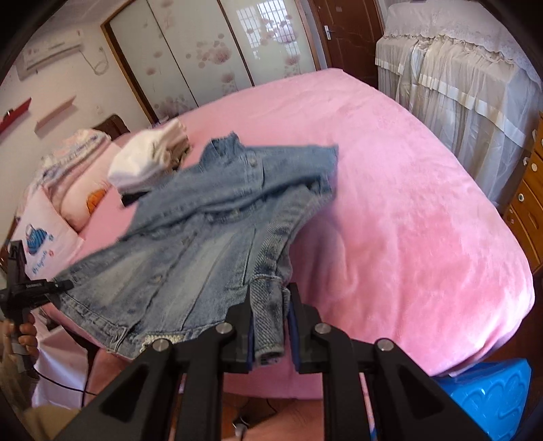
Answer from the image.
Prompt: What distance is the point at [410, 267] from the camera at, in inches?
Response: 9.2 inches

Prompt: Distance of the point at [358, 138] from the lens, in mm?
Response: 450 millimeters

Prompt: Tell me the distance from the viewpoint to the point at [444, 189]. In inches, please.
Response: 11.1 inches

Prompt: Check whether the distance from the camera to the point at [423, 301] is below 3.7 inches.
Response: No

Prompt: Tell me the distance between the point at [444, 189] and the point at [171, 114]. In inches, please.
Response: 109.3 inches

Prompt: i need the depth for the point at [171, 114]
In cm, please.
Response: 207.8 centimeters

